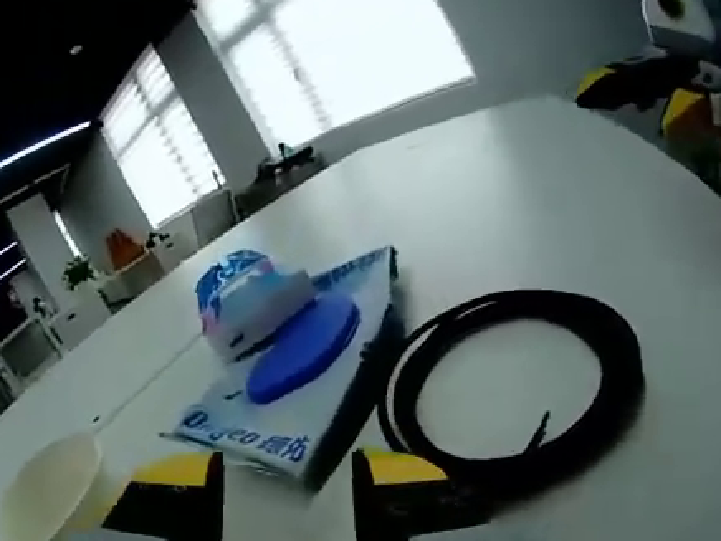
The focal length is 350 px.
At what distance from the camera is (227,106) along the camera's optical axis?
2.580 m

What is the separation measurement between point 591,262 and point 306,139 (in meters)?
2.602

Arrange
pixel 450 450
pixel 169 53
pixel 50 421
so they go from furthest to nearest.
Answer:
1. pixel 169 53
2. pixel 50 421
3. pixel 450 450

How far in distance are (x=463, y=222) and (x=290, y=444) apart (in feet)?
0.996

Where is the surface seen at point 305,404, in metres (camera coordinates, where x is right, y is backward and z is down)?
(-0.030, -0.187, 0.076)

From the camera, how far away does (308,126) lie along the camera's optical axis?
249.1cm

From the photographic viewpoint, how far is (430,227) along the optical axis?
1.334 feet

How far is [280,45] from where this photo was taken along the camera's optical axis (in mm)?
2198

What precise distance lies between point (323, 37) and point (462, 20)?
3.206 ft

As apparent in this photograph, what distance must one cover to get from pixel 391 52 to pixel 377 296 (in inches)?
89.18

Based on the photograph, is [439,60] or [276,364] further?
[439,60]

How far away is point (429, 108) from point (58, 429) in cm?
232.2

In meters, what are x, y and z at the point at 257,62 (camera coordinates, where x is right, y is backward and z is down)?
(-0.739, -2.328, -1.665)

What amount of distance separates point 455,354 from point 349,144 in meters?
2.399

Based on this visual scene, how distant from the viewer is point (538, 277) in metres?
0.233

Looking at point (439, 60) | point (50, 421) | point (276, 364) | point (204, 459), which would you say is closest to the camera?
point (204, 459)

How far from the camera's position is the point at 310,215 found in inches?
30.54

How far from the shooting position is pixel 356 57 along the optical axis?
6.809 feet

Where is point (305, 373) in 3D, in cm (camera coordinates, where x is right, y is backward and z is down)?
(-3.3, -20.6, 6.3)

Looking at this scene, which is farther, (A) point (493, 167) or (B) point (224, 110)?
(B) point (224, 110)

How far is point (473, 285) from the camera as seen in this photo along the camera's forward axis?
262 millimetres

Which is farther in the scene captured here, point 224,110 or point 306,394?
point 224,110

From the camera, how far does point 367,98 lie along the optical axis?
2.216m
